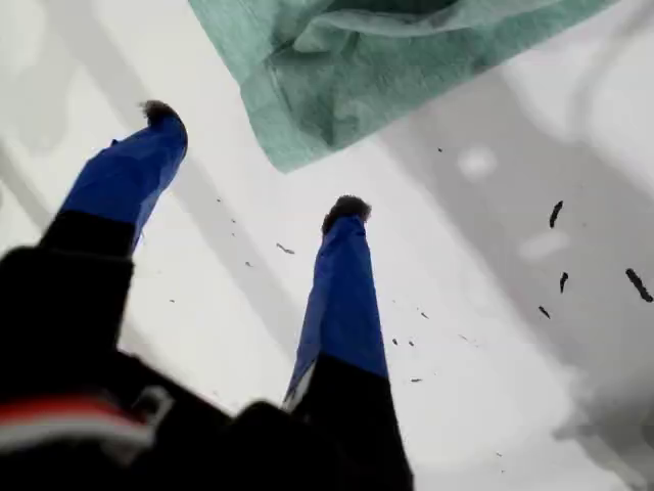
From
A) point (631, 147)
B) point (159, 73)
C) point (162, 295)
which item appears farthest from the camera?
point (162, 295)

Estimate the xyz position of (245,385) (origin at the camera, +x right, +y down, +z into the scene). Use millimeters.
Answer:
(-54, 97, 349)

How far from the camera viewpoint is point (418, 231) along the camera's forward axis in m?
0.223

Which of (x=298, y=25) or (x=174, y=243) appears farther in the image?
(x=174, y=243)

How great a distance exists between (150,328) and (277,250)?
15.6cm

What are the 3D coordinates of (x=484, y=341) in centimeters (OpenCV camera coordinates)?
(7.6, 4.5, 23.9)

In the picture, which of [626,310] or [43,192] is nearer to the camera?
[626,310]

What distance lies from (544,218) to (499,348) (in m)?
0.073

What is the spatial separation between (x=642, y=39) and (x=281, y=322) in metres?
0.219

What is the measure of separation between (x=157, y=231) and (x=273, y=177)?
102 millimetres

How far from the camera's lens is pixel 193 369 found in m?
0.371

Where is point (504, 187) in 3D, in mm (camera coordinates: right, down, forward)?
(70, -22, 195)

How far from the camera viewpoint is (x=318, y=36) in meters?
0.194

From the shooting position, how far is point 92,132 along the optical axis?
0.940 feet

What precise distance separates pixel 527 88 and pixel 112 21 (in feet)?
0.620

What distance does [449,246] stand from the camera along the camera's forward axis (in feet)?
0.721

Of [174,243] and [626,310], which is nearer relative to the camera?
[626,310]

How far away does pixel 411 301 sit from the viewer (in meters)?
0.246

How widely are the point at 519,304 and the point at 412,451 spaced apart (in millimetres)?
136

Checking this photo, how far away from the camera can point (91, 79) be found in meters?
0.265

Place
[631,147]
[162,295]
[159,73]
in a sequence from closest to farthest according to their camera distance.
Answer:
1. [631,147]
2. [159,73]
3. [162,295]

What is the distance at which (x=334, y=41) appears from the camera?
0.633 ft

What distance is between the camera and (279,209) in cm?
25.4
